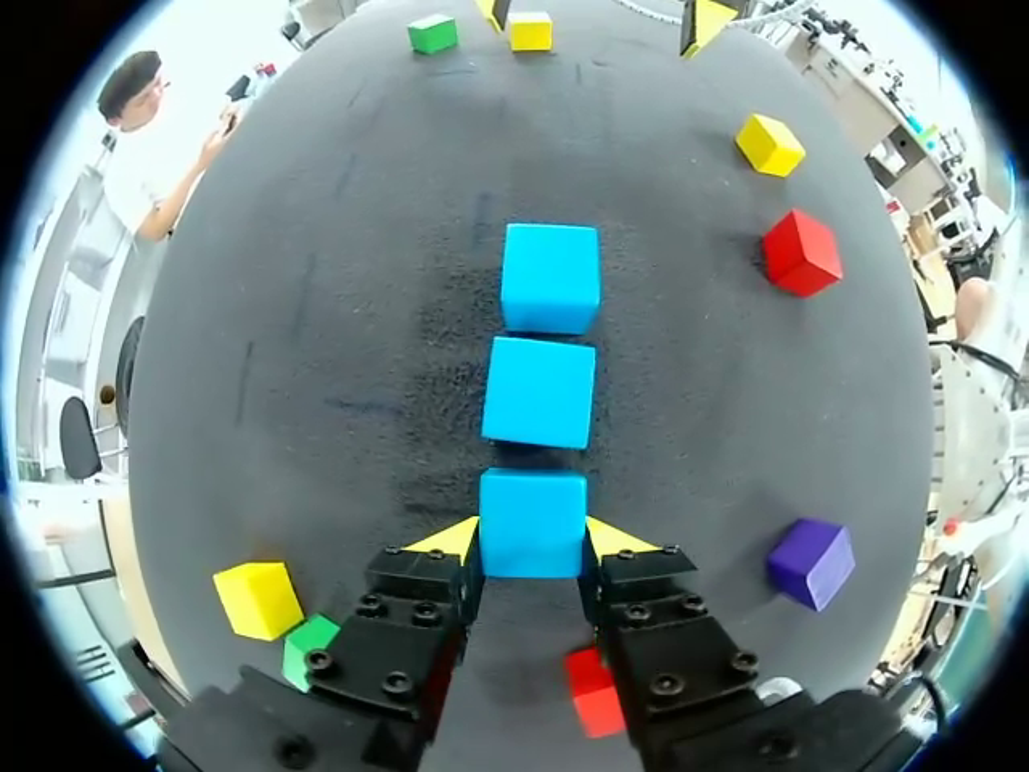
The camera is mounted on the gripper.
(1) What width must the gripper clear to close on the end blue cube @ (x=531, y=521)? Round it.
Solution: 3 cm
